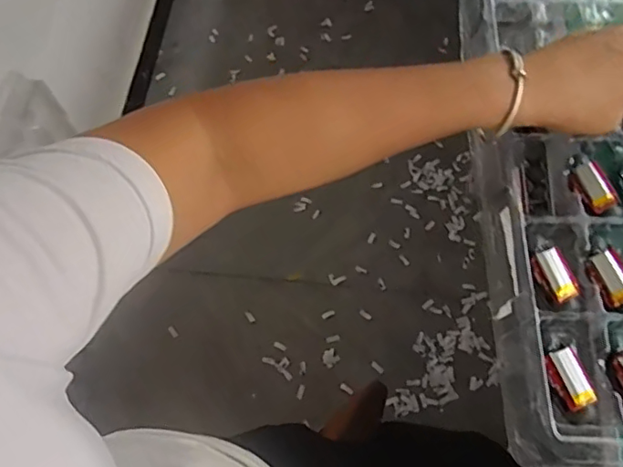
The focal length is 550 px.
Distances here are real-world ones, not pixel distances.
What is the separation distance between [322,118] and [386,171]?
0.948 m

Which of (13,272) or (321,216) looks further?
(321,216)

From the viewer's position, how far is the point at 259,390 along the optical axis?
1.084 meters

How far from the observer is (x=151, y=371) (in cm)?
108.9

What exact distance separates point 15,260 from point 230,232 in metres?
0.964

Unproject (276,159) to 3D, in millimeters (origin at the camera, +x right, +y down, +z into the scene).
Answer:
(-21, -44, 329)

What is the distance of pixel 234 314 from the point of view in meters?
1.133

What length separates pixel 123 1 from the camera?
3.631 ft

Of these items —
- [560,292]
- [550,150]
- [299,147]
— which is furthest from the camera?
[550,150]

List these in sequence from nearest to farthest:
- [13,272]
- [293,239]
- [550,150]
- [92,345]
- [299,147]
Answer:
1. [13,272]
2. [299,147]
3. [550,150]
4. [92,345]
5. [293,239]

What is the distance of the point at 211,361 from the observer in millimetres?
1103

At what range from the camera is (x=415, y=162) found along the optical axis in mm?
1285

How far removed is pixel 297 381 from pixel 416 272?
338 mm

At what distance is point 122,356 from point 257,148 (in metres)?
0.889

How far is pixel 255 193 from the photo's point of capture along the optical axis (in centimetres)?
33.9

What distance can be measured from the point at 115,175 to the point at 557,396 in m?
0.294

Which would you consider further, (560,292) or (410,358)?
(410,358)

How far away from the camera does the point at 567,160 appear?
0.417m

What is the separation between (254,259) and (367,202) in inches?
11.26

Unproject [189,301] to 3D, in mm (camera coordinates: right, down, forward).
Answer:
(-251, 139, 1130)

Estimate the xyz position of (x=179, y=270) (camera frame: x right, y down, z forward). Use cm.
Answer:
(-27.1, 7.6, 113.1)

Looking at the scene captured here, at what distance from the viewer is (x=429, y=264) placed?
3.860 feet

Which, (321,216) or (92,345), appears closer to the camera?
(92,345)
